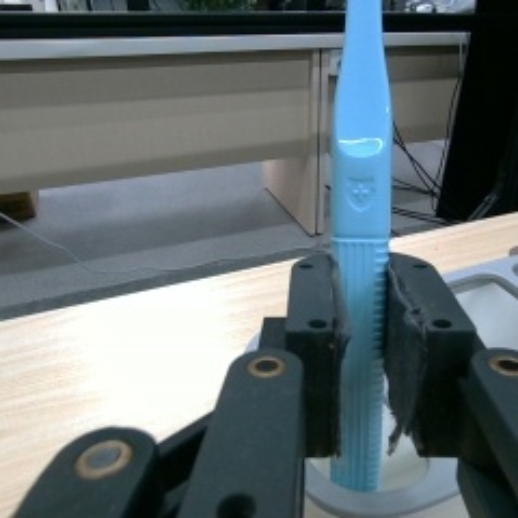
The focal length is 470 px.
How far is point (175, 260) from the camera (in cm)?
167.2
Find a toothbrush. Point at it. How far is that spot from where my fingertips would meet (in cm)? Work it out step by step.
Where the fingertips would meet: at (364, 286), depth ≈ 11.2 cm
Toothbrush: at (361, 126), depth ≈ 9.1 cm
Forward = object depth − fingertip depth = 9.1 − 11.2 = -2.1 cm
Right of the fingertips ≈ -0.3 cm
Down from the fingertips ≈ -3.2 cm
Straight-line distance = √(forward² + right² + down²) = √((-2.1)² + (-0.3)² + (-3.2)²) = 3.8 cm
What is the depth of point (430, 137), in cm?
178.4
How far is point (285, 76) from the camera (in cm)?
146.3
